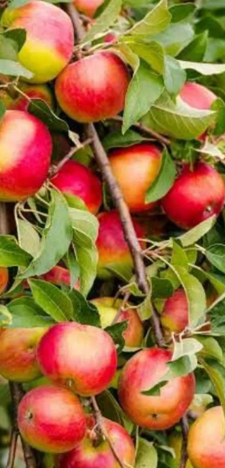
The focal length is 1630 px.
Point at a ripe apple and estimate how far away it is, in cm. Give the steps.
Location: (146, 380)
Endpoints: (135, 354), (171, 426)
Apparent span = √((171 - 135)² + (426 - 354)²) = 80 px
True span ≈ 7.4 cm
Depth = focal length × true span / apparent span = 1630 × 7.4 / 80 = 150.8 cm
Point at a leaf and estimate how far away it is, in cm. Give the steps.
Location: (53, 238)
Endpoints: (39, 275), (64, 199)
Apparent span = √((64 - 39)² + (275 - 199)²) = 80 px
True span ≈ 7.1 cm
Depth = focal length × true span / apparent span = 1630 × 7.1 / 80 = 144.7 cm
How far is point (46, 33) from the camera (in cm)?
153.4
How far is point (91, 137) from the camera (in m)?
1.602
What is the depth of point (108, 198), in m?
1.629
